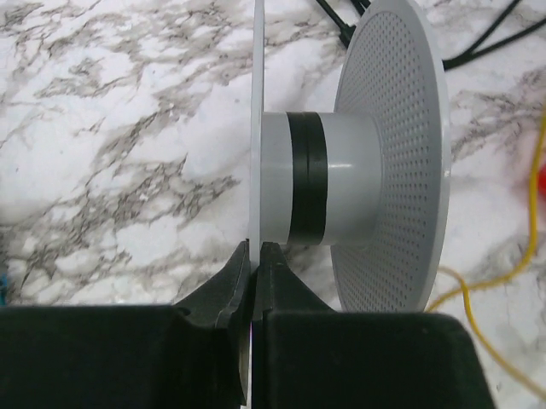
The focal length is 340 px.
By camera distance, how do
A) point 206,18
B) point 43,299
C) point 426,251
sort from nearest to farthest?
point 426,251 < point 43,299 < point 206,18

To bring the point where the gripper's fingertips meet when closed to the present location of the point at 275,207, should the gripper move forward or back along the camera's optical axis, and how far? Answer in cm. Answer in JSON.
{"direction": "forward", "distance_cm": 2.1}

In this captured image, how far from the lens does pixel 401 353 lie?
0.03 meters

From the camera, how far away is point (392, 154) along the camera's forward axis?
15.7 cm

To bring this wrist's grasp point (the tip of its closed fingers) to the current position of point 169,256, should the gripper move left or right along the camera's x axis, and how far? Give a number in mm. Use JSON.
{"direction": "left", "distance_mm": 92}

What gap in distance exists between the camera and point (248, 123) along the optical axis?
12.99 inches

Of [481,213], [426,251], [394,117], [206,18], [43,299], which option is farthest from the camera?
[206,18]

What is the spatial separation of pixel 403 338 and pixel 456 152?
34.9cm

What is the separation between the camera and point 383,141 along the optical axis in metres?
0.17

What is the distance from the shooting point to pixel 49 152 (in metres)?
0.32

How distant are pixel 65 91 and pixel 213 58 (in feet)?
0.50

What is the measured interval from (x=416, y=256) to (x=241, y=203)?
206 mm

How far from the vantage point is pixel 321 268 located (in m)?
0.31

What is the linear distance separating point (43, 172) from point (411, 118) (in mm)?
332

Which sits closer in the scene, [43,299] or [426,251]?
[426,251]

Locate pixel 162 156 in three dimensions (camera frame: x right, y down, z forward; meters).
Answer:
(-0.109, -0.051, 0.323)

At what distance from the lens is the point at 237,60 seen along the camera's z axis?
339 mm

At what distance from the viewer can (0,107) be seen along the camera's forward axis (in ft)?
1.07

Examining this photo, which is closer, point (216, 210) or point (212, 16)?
point (216, 210)

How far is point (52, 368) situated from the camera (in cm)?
3.0

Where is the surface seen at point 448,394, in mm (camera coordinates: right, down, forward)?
(16, 17, 30)

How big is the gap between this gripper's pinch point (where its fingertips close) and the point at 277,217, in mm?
29

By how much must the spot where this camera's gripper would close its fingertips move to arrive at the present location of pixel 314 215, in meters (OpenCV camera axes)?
(0.027, -0.015, 0.024)

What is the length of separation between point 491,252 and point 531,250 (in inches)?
1.53

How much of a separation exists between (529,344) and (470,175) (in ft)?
0.55

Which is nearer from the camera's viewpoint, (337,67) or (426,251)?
(426,251)

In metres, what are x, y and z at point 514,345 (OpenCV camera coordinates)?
(0.222, 0.127, 0.306)
